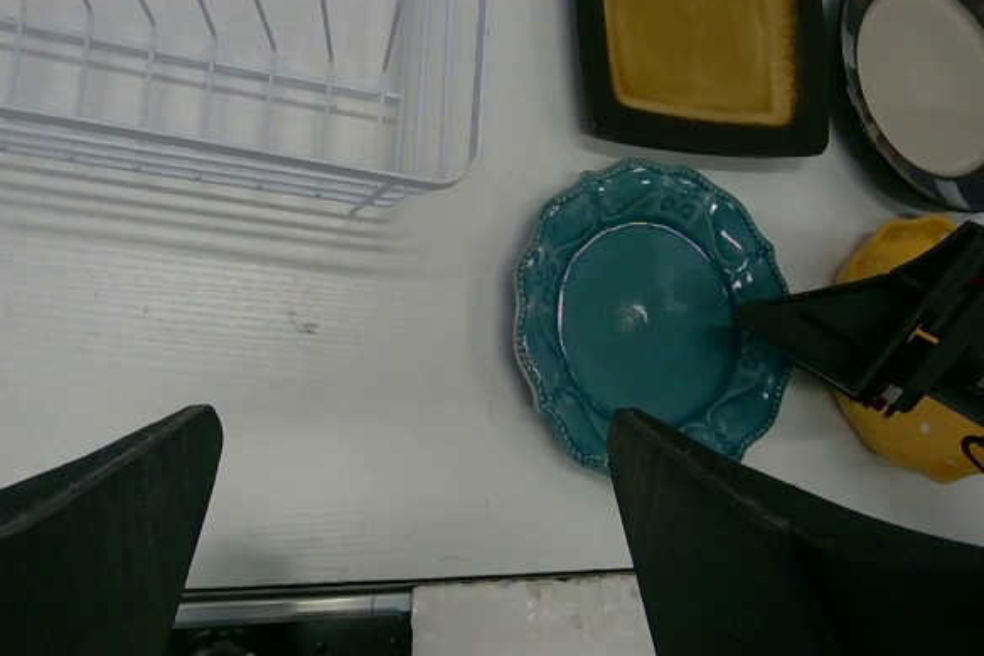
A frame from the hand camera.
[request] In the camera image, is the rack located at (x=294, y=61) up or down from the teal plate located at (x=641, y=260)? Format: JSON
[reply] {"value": "up"}
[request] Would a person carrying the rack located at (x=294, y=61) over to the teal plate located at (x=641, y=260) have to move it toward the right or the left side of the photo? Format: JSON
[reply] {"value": "right"}
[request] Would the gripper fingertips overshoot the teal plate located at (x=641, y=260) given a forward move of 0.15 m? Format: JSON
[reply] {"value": false}
